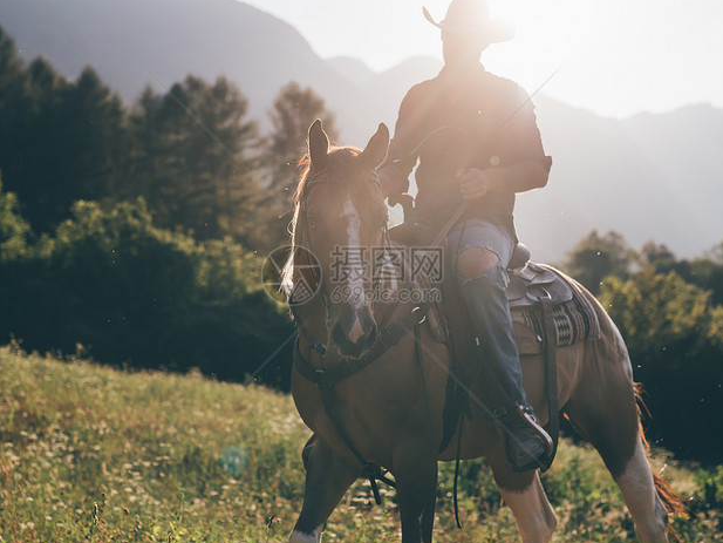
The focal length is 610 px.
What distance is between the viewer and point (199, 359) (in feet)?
85.6

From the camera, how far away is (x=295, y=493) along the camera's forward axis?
7624mm

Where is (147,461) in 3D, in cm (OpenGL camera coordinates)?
(-284, -252, -801)

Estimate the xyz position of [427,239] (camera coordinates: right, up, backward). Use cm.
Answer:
(42, 20, -389)

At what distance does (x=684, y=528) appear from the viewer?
738 centimetres

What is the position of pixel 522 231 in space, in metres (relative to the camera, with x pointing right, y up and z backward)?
(1.23, 0.31, -4.70)

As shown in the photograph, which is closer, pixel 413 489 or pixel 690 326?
pixel 413 489

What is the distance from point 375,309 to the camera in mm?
3240

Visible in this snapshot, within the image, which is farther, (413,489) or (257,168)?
(257,168)

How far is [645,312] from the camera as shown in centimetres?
2928

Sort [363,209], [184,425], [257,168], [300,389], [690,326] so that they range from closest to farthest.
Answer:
[363,209] → [300,389] → [184,425] → [690,326] → [257,168]

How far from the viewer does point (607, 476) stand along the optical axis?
11.7 meters

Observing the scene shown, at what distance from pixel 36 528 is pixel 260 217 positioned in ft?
110

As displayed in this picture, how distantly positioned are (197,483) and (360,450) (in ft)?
16.0

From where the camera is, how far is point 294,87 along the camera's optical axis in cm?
3950

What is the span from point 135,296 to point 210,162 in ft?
42.7

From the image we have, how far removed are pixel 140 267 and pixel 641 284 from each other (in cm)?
2457

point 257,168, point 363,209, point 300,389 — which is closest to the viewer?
point 363,209

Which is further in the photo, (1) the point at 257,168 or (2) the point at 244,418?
(1) the point at 257,168

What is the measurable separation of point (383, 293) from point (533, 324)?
1.38 meters

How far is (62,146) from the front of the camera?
3636 centimetres

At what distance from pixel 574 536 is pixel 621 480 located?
341 centimetres

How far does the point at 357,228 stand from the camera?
2.81 metres
